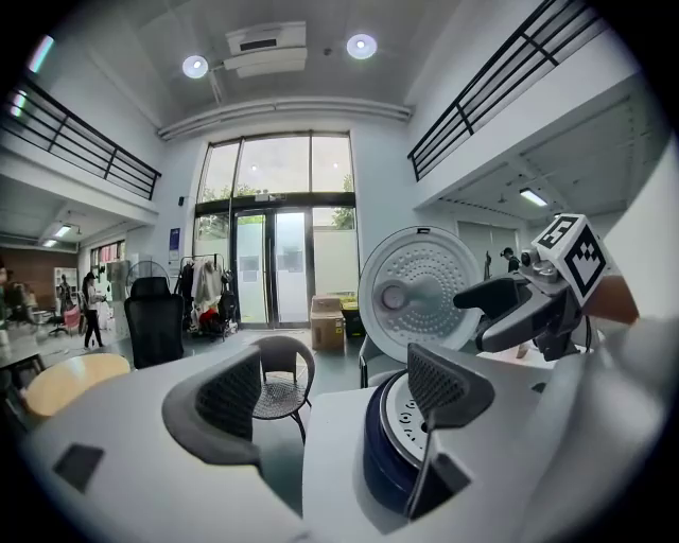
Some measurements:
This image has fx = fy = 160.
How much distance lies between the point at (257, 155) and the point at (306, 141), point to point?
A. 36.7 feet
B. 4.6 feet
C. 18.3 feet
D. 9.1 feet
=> B.
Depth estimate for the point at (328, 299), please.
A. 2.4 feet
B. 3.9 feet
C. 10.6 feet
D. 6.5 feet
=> C.
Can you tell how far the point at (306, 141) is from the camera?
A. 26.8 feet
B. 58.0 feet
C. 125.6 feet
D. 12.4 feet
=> D.
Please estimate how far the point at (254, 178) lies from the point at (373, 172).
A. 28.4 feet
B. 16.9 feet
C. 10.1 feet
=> C.
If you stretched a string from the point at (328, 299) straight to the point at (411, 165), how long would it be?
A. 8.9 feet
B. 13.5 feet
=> B.
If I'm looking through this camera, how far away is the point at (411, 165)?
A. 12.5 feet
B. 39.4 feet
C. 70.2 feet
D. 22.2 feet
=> A.
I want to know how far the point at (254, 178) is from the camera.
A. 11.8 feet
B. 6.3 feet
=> A.
